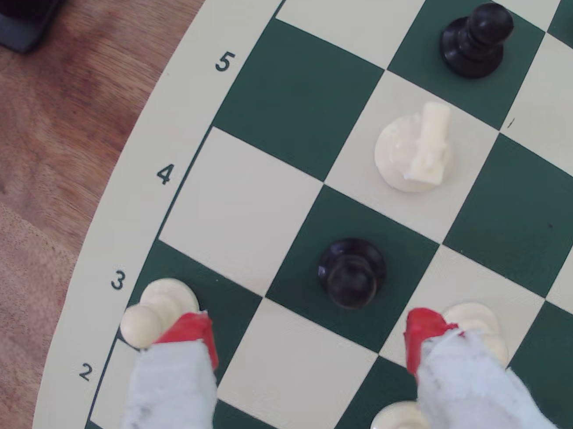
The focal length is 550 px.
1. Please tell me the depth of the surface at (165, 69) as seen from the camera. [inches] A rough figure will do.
About 6 in from the camera.
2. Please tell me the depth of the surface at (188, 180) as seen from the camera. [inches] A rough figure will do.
About 6 in from the camera.
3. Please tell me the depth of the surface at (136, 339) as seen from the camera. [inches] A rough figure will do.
About 5 in from the camera.
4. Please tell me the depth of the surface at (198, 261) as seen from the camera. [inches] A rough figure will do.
About 6 in from the camera.
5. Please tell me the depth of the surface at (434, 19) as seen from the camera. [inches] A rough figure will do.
About 6 in from the camera.
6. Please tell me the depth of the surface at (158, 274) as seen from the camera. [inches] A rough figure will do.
About 6 in from the camera.
